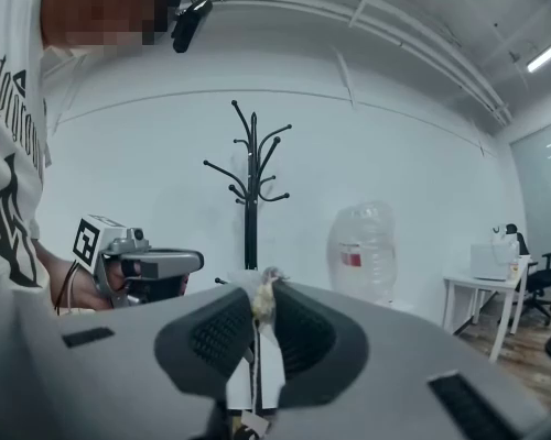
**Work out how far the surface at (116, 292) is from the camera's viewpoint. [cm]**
17.0 cm

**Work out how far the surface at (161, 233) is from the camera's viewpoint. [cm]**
76.2 cm

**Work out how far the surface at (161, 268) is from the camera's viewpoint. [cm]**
17.9 cm

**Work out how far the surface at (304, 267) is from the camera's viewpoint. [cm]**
86.9 cm

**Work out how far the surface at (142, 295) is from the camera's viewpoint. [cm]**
19.3 cm

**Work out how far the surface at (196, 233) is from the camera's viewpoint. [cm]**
79.4 cm

